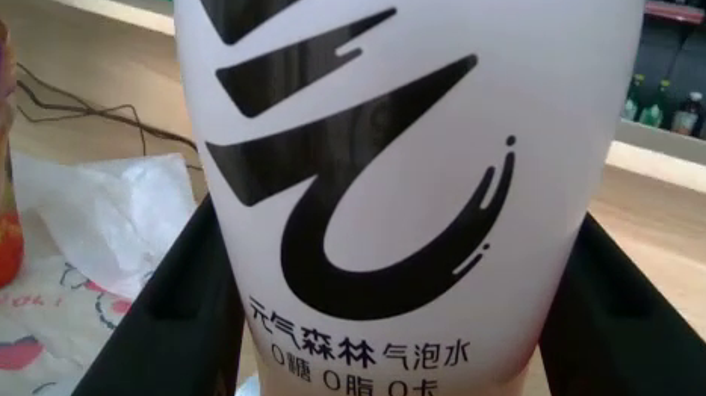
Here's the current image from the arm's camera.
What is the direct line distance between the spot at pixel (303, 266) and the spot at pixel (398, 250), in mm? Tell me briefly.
Estimated: 14 mm.
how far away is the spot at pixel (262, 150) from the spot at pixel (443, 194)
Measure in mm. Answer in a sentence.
The distance is about 24 mm.
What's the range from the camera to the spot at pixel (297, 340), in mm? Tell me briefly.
Depth: 80 mm.
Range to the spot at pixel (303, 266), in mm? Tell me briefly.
72 mm or so.
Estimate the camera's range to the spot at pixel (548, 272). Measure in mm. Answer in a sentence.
It's 79 mm away.
